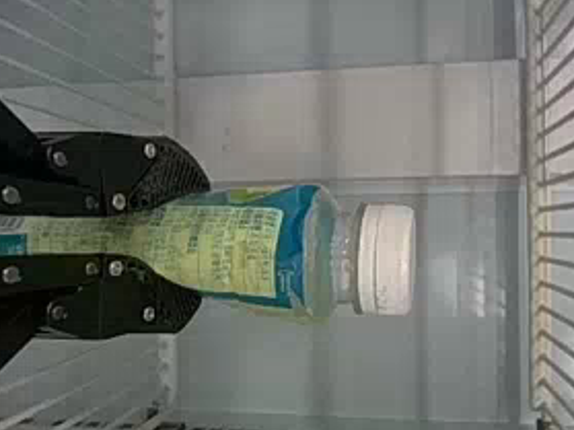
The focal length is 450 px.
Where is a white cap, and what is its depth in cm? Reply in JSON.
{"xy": [387, 233], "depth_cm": 15.1}
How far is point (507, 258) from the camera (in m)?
0.346
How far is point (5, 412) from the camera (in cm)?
36.1
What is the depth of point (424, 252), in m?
0.353
